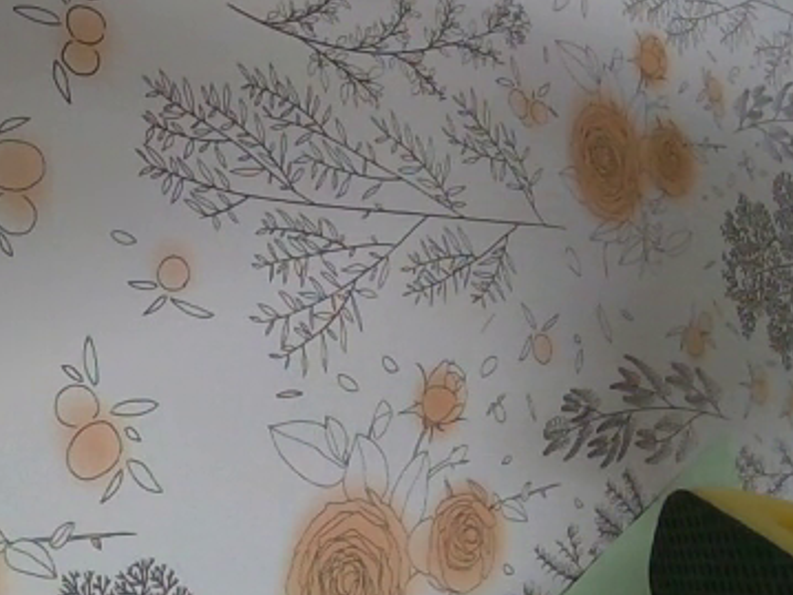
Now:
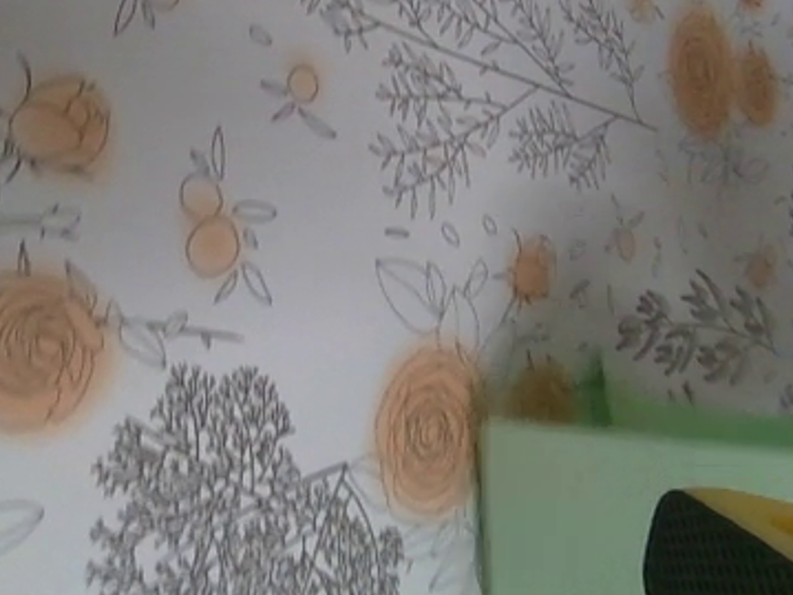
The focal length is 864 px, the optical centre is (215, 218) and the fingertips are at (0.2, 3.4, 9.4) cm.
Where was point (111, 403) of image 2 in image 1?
out of view
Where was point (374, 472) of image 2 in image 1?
out of view
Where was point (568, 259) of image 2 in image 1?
[480, 378]
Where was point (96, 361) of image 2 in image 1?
out of view
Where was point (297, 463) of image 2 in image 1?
out of view
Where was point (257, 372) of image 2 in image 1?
[153, 563]
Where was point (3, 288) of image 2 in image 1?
out of view
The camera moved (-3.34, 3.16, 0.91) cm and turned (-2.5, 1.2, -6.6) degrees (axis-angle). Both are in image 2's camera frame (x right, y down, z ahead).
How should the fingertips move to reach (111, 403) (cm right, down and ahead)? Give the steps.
Match in image 1: out of view, so can't triangulate
Depth by eye: about 15.7 cm
Right of the camera = (x - centre x) * depth / focal length = (111 - 215) * 15.7 / 864 = -1.9 cm
Down from the camera = (y - centre y) * depth / focal length = (403 - 218) * 15.7 / 864 = 3.4 cm
From the fingertips = (right, down, depth) - fingertips = (-1.9, 3.4, 15.7) - (0.2, 3.4, 9.4) = (-2.1, 0.0, 6.3) cm
If I closed now, would that point be between the fingertips? no
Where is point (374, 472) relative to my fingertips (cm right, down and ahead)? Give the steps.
Match in image 1: out of view, so can't triangulate
Depth by eye: about 19.4 cm
Right of the camera = (x - centre x) * depth / focal length = (374 - 215) * 19.4 / 864 = 3.6 cm
Down from the camera = (y - centre y) * depth / focal length = (472 - 218) * 19.4 / 864 = 5.7 cm
From the fingertips = (right, down, depth) - fingertips = (3.6, 5.7, 19.4) - (0.2, 3.4, 9.4) = (3.4, 2.3, 10.0) cm
If I closed now, would that point be between the fingertips? no
